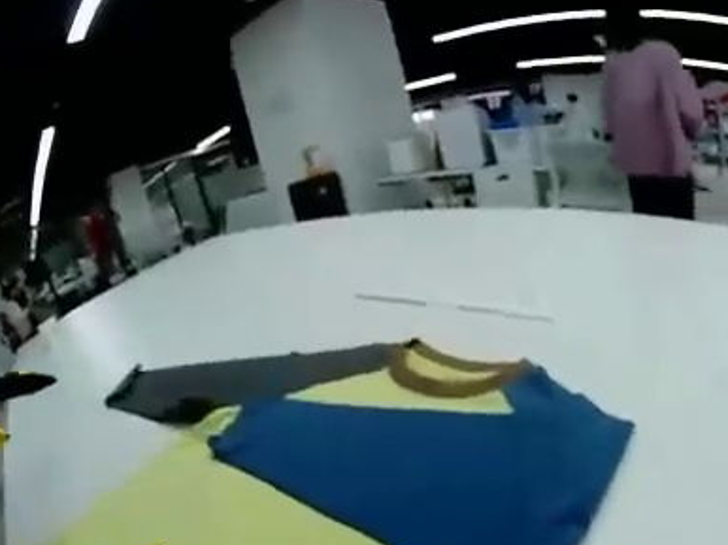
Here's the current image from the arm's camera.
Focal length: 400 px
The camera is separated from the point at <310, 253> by 98.1cm.
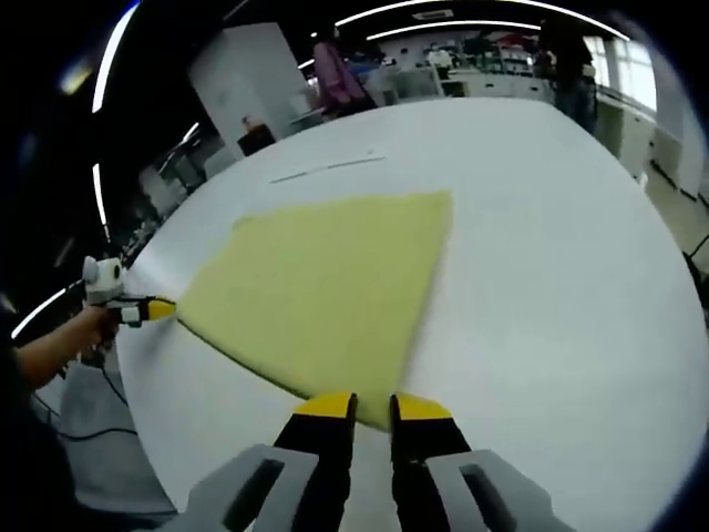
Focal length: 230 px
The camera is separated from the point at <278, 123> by 223.9cm.
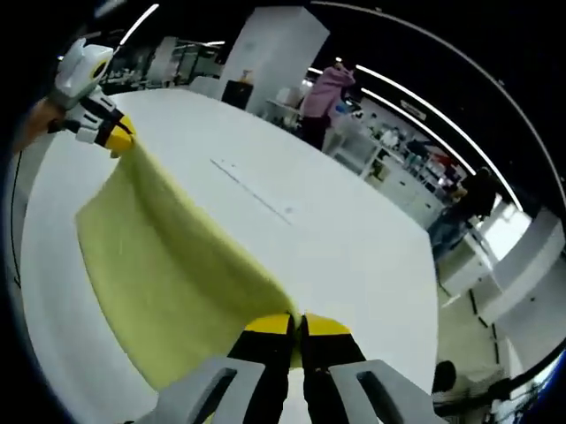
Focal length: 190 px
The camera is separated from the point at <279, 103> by 216.7cm.
